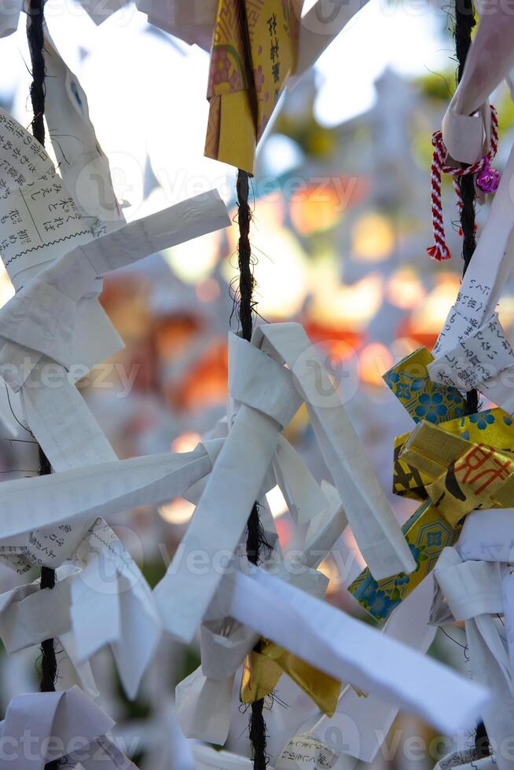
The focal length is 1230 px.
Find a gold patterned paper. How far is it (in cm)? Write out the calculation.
Pixel: (424, 555)
Edges: (368, 610), (443, 518)
Apparent size = √((443 - 368)² + (610 - 518)²) = 119 px
Real size ≈ 4.2 cm
Distance from the camera = focal length · real size / apparent size = 1230 · 4.2 / 119 = 43.4 cm
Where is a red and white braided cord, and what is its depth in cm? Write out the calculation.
Pixel: (455, 174)
Edges: (428, 252), (491, 104)
Apparent size = √((491 - 428)² + (252 - 104)²) = 161 px
Real size ≈ 5.9 cm
Distance from the camera = focal length · real size / apparent size = 1230 · 5.9 / 161 = 45.1 cm
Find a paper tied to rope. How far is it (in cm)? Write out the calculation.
Pixel: (255, 458)
Edges: (189, 639), (318, 357)
Apparent size = √((318 - 189)² + (639 - 357)²) = 310 px
Real size ≈ 10.1 cm
Distance from the camera = focal length · real size / apparent size = 1230 · 10.1 / 310 = 40.1 cm
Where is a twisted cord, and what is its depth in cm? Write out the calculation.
Pixel: (461, 192)
Edges: (441, 260), (491, 104)
Apparent size = √((491 - 441)² + (260 - 104)²) = 164 px
Real size ≈ 5.9 cm
Distance from the camera = focal length · real size / apparent size = 1230 · 5.9 / 164 = 44.2 cm
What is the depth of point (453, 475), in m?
0.417
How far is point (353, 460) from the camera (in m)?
0.398
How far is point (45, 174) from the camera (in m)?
0.428
